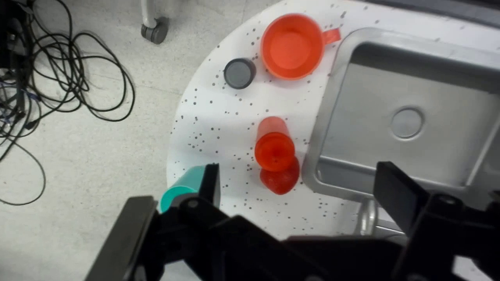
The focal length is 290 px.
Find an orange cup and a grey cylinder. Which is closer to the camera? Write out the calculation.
Orange cup: pixel (293, 47), depth ≈ 29.6 cm
Grey cylinder: pixel (240, 73), depth ≈ 26.0 cm
Comparison: 26.0 < 29.6
Closer to the camera: grey cylinder
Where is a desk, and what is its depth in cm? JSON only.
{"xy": [230, 129], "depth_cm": 33.1}
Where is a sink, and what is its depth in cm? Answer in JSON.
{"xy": [363, 117], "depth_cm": 37.1}
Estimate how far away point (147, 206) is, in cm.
10.9
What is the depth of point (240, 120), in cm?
32.7
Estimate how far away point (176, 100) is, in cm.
89.3
